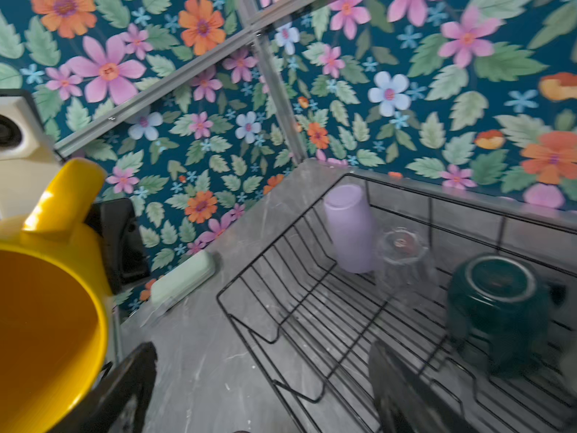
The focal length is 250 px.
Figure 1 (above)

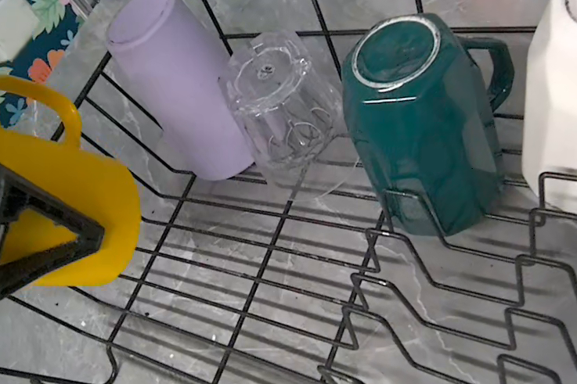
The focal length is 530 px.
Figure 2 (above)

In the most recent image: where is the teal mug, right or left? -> right
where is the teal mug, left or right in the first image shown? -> right
